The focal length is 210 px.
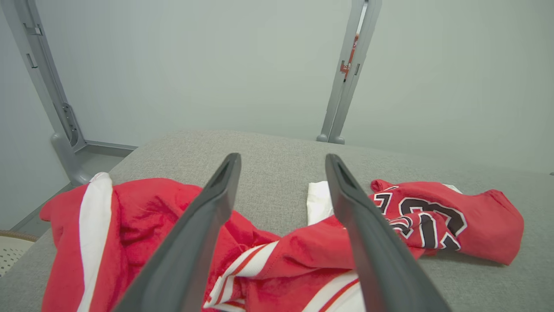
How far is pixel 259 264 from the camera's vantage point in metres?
0.158

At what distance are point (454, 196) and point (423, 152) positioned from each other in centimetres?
63.7

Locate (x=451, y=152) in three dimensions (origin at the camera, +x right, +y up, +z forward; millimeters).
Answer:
(671, -11, 794)

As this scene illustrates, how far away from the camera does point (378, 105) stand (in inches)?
28.43

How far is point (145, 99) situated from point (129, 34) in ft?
0.705

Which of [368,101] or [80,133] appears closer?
[368,101]

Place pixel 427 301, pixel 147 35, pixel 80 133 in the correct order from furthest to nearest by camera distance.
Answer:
pixel 80 133 > pixel 147 35 > pixel 427 301

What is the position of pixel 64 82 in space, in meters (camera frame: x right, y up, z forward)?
(-0.793, 0.252, 0.749)

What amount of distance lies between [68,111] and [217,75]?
0.638m

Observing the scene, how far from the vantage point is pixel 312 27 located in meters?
0.619

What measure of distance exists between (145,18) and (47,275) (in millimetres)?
708

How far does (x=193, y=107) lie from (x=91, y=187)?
1.863 feet

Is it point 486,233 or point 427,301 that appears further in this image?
point 486,233

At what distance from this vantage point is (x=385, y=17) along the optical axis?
59.2 cm

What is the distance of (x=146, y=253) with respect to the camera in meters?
0.208

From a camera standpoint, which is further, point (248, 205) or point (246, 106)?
point (246, 106)

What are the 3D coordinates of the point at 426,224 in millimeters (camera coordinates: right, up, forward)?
(169, -84, 233)

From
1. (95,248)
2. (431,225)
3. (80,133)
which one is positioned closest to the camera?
(95,248)

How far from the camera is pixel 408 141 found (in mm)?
785

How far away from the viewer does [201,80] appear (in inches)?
28.35

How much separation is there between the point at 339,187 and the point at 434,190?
0.831 feet

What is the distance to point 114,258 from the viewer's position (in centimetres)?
17.6

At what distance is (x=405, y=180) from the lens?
377 mm
